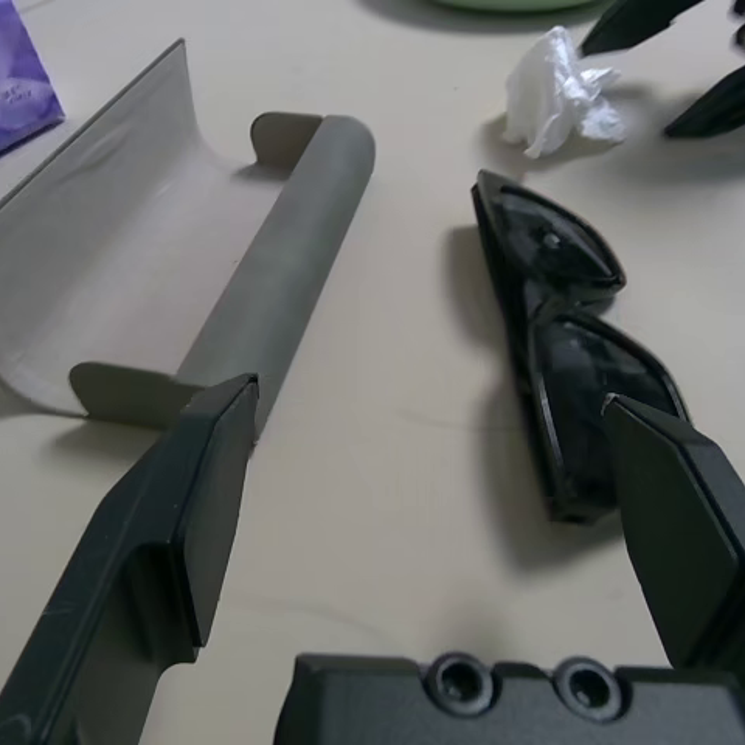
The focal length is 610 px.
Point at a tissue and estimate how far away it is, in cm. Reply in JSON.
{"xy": [553, 97], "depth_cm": 26.7}
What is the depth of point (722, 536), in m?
0.083
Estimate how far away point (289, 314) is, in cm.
20.0
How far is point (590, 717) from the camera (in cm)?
5.6
